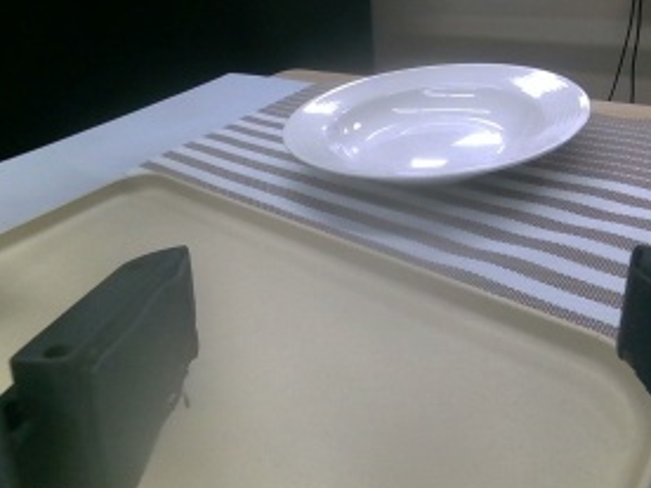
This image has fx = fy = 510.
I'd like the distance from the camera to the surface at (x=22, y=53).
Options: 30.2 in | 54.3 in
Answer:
30.2 in
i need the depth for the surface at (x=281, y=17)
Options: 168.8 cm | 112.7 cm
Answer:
112.7 cm
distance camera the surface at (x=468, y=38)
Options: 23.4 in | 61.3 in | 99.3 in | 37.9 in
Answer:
61.3 in
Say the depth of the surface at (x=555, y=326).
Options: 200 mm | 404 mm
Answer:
200 mm
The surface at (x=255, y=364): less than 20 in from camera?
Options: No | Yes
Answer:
Yes
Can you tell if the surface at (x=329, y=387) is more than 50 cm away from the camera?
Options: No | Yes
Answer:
No
